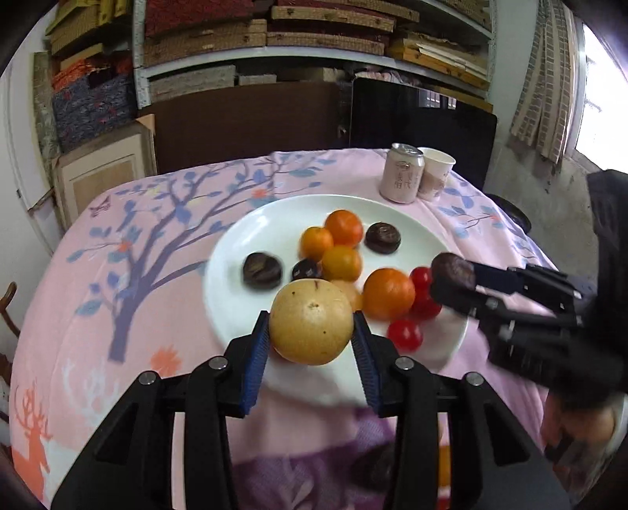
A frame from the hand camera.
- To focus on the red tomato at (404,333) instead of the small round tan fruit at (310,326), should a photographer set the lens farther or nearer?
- farther
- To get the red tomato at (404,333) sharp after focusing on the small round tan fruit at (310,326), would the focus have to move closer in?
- no
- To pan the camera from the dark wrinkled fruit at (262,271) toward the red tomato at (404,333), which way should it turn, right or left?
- right
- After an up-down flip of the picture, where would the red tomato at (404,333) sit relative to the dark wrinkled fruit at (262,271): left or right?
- right
